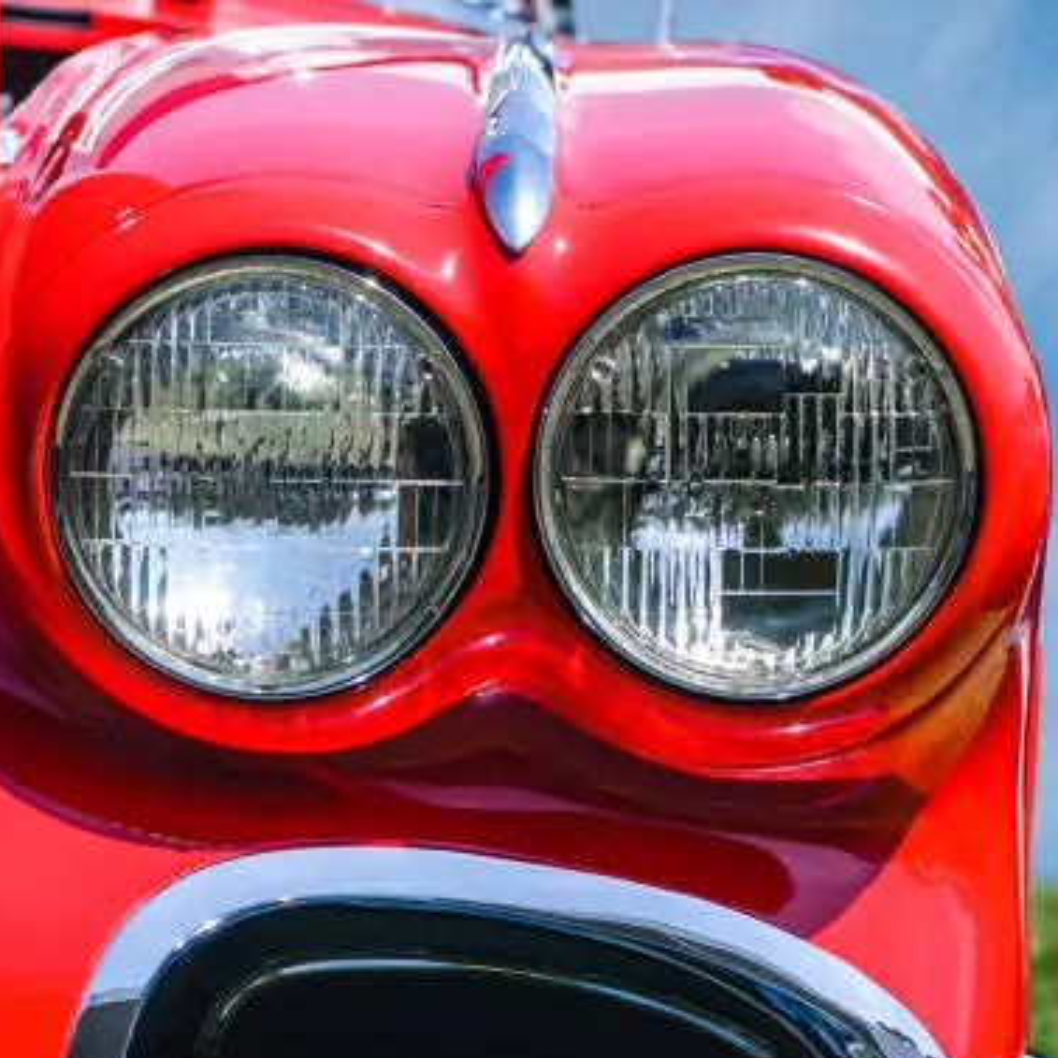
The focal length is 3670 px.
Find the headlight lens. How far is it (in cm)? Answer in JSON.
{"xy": [756, 475], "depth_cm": 119.4}
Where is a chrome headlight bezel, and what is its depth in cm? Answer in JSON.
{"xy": [610, 335], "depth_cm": 118.1}
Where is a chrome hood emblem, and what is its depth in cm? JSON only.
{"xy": [517, 141], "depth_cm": 120.4}
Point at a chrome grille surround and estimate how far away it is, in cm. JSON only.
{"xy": [506, 899], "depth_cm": 120.4}
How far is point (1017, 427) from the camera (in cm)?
117.9
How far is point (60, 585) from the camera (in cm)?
119.5
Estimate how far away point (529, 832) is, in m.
1.224
